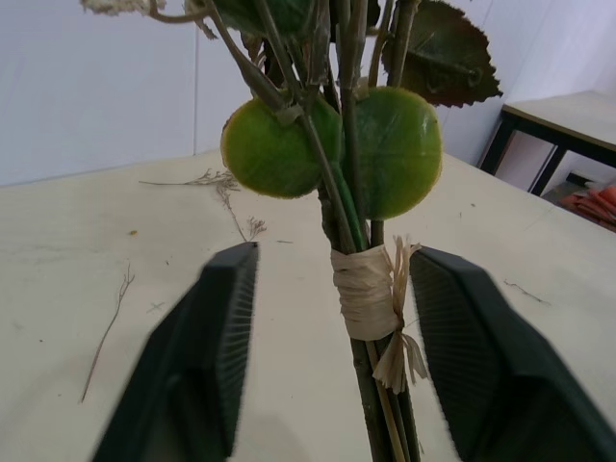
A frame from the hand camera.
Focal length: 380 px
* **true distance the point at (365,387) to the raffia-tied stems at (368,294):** 2.9 cm
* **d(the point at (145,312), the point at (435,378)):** 28.4 cm
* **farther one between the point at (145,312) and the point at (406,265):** the point at (145,312)
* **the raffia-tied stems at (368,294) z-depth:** 10.1 cm
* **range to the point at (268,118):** 9.0 cm
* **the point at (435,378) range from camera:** 8.7 cm
